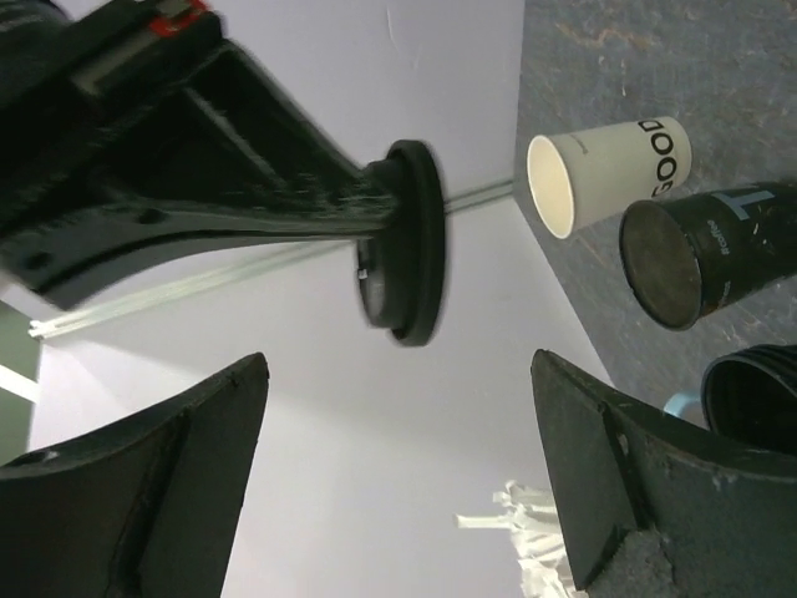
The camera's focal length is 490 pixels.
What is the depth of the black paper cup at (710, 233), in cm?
30.2
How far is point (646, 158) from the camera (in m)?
0.383
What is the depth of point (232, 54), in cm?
16.3
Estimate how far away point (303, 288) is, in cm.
90.6
